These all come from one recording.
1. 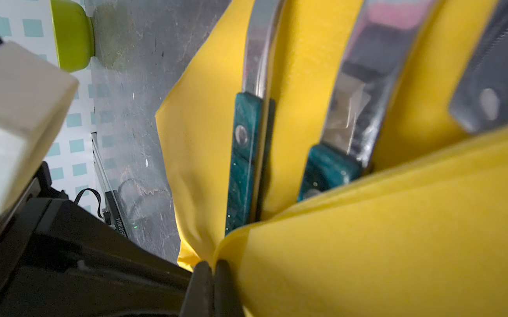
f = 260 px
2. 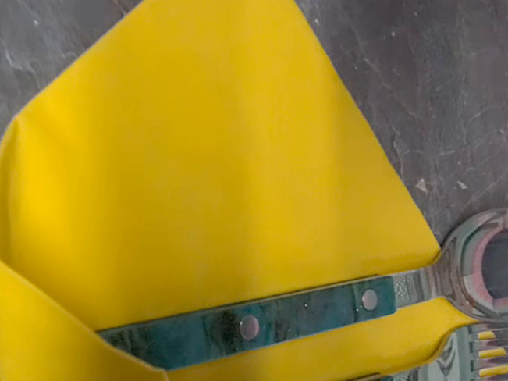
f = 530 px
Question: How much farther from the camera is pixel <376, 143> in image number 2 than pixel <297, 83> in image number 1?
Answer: 0.118 meters

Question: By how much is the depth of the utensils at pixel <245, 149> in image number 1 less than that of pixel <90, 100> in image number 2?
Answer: 0.048 meters

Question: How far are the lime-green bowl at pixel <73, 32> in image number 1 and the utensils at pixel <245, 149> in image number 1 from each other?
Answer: 0.391 meters

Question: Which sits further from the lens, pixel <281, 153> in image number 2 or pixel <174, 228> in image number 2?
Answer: Pixel <281, 153> in image number 2

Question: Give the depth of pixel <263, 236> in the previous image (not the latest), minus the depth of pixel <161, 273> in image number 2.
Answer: -0.063 meters

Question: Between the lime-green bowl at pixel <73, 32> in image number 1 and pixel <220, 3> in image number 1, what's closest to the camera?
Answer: Pixel <220, 3> in image number 1

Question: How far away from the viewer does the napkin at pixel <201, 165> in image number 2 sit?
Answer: 0.150 meters

